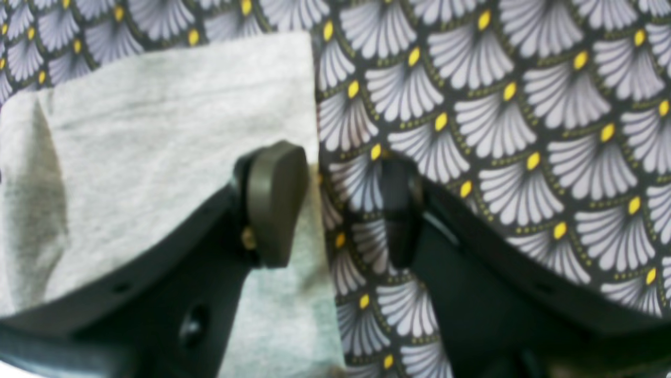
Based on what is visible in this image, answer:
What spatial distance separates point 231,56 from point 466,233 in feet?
0.388

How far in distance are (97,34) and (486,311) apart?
191 millimetres

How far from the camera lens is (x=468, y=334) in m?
0.069

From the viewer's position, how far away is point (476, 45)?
11.3cm

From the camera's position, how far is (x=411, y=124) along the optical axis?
11.8cm

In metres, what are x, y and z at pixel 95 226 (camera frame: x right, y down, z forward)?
(-0.119, 0.018, 0.141)

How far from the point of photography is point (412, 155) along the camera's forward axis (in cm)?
11.8

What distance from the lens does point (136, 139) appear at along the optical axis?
13.5 cm

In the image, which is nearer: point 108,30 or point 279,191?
point 279,191

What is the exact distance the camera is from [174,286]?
2.36 inches

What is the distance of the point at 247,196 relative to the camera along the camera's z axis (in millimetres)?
82

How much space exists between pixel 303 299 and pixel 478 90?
11.4 centimetres

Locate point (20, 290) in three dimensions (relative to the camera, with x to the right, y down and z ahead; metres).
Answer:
(-0.159, 0.050, 0.141)

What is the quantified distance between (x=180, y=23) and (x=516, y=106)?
148mm

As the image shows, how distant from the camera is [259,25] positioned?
124 mm

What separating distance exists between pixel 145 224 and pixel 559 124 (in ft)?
0.605

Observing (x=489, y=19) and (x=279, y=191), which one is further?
(x=489, y=19)

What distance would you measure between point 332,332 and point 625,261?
12.1 cm

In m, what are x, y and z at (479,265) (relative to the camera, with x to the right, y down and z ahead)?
(0.031, 0.016, 0.062)

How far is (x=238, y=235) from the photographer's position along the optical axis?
0.086 m

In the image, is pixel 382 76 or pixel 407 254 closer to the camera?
pixel 407 254
